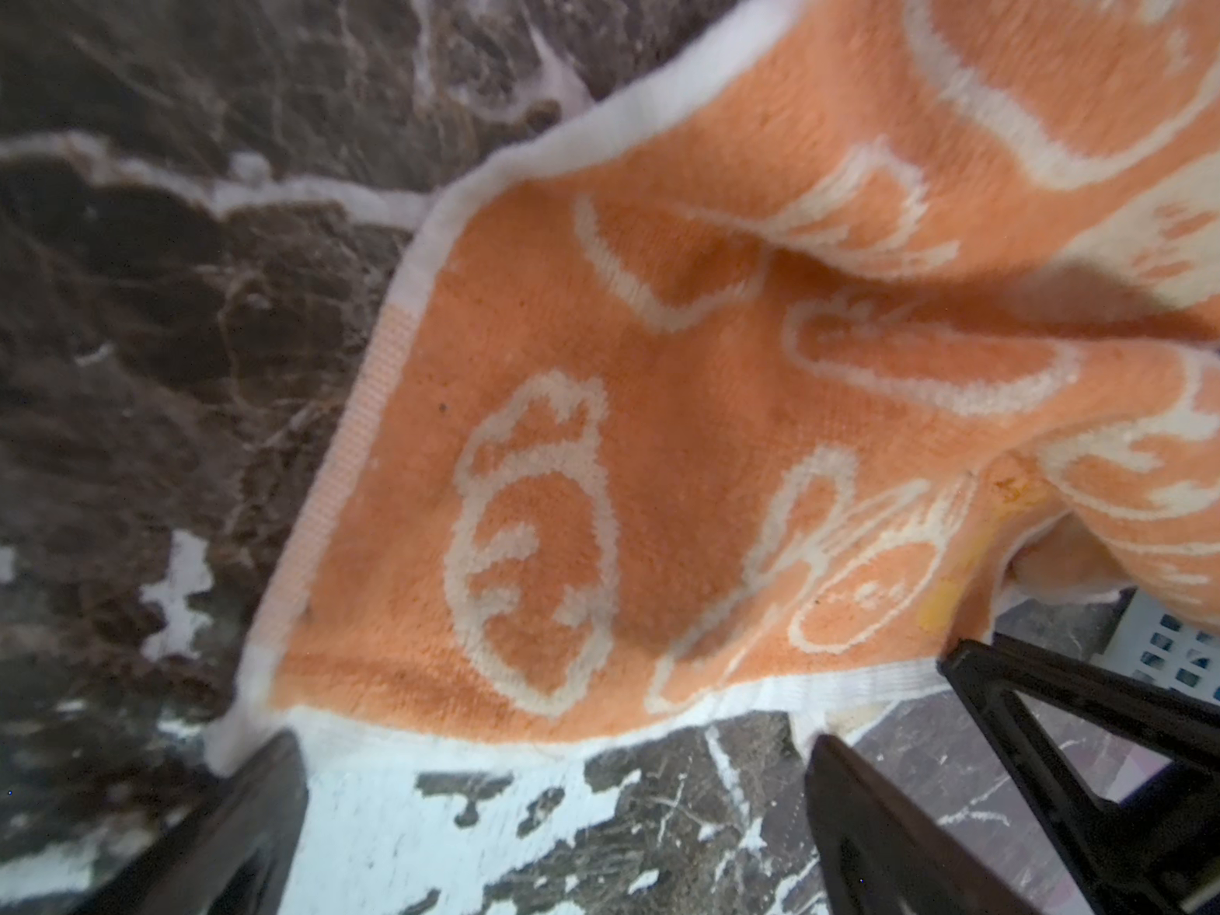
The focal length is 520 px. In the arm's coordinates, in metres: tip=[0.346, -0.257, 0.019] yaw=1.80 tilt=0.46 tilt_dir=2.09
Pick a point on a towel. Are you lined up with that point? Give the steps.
Towel: pixel (798, 380)
Spot straight below the gripper: (508, 704)
Error right in the image: about 0.055 m
Error up in the image: about 0.061 m
Image right, in the arm's axes = (cos(yaw), sin(yaw)) = (cos(1.80), sin(1.80)) = (-0.227, 0.974)
Image up, in the arm's axes = (-sin(yaw), cos(yaw)) = (-0.974, -0.227)
Move = error right * image right + error up * image up = 0.055 * (-0.227, 0.974) + 0.061 * (-0.974, -0.227) = (-0.072, 0.040) m
New position = tip + move = (0.346, -0.257) + (-0.072, 0.040) = (0.274, -0.217) m
Length of the move = sqrt((-0.072)^2 + 0.040^2) = 0.082 m
Lined up (within 0.02 m)? 0.082 >= 0.02, so no
